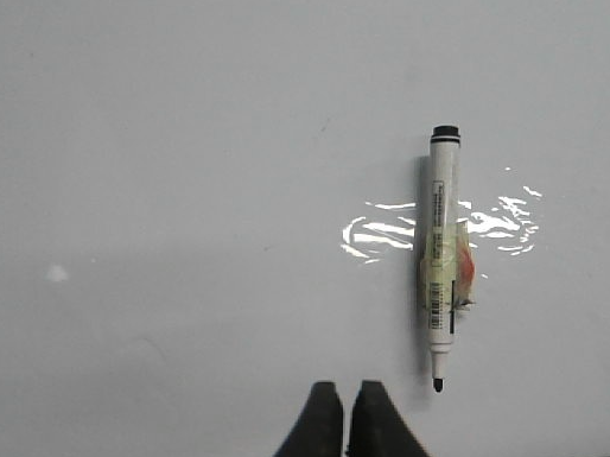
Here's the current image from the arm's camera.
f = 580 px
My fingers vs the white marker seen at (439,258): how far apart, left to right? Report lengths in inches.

Looks like 2.0 inches right.

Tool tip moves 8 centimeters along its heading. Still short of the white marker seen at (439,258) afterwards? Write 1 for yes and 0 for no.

1

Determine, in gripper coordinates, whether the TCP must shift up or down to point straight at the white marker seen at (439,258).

Move down.

